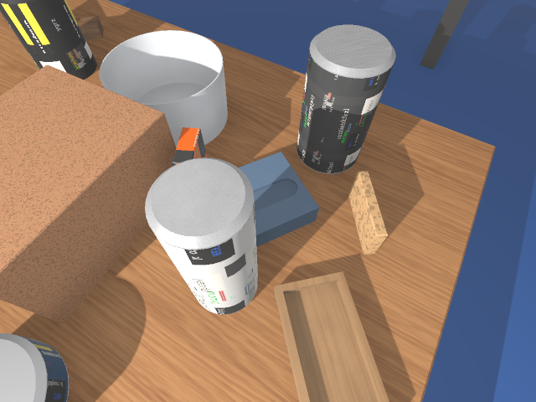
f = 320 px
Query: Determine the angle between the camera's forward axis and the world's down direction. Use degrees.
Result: 32
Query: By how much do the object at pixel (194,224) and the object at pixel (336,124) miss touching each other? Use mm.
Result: 116
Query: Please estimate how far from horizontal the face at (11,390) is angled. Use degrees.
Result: 0
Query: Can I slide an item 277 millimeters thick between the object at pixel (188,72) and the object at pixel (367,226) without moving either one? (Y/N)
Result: N
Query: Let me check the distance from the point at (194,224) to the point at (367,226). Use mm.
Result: 170
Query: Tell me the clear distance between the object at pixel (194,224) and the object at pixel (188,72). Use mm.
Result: 125
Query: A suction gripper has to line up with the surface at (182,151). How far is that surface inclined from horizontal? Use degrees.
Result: 0
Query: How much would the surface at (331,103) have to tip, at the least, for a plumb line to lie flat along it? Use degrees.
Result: 0
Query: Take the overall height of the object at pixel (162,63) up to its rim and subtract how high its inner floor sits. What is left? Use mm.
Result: 65
